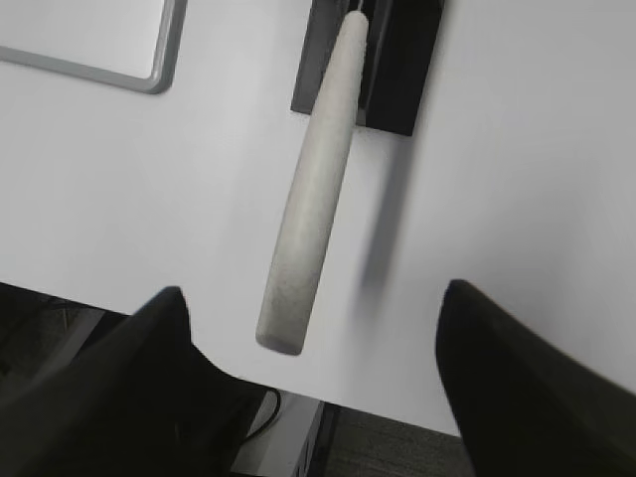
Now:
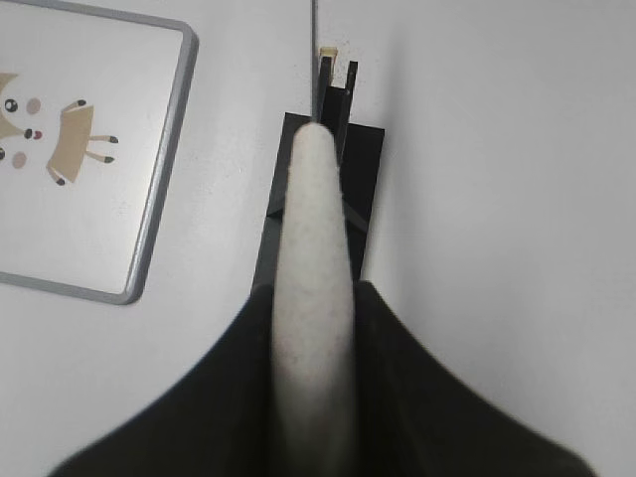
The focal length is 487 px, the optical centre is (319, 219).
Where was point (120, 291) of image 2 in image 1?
[146, 76]
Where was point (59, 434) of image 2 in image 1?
[90, 237]
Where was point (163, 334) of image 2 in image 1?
[197, 132]
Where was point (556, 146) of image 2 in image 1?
out of view
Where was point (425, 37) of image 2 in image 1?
out of view
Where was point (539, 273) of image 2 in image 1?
out of view
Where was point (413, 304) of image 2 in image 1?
[503, 105]
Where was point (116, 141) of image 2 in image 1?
out of view
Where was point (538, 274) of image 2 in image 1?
out of view
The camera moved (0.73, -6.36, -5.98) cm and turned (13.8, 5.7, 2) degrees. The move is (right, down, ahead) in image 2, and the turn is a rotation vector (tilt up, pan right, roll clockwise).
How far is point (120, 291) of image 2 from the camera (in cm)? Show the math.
In image 1: (146, 76)
Lens distortion: small
With the camera's turn undone = (146, 76) rotated by (-13.8, -5.7, -2) degrees = (94, 201)
Parallax in y = 201 - 291 = -90 px
Pixels from centre = 201 - 219 = -18 px
Depth = (focal length * move down - pixels from centre * move ahead) / parallax = (487 * (-6.36) - (-18) * (-5.98)) / (-90) = (-3097.32 - 107.64) / (-90) = -3204.96 / (-90) = 35.6 cm
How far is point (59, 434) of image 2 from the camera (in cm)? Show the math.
In image 1: (90, 237)
Lens distortion: small
With the camera's turn undone = (90, 237) rotated by (-13.8, -5.7, -2) degrees = (19, 372)
Parallax in y = 372 - 434 = -62 px
Pixels from centre = 372 - 219 = 153 px
Depth = (focal length * move down - pixels from centre * move ahead) / parallax = (487 * (-6.36) - 153 * (-5.98)) / (-62) = (-3097.32 - (-914.94)) / (-62) = -2182.38 / (-62) = 35.2 cm
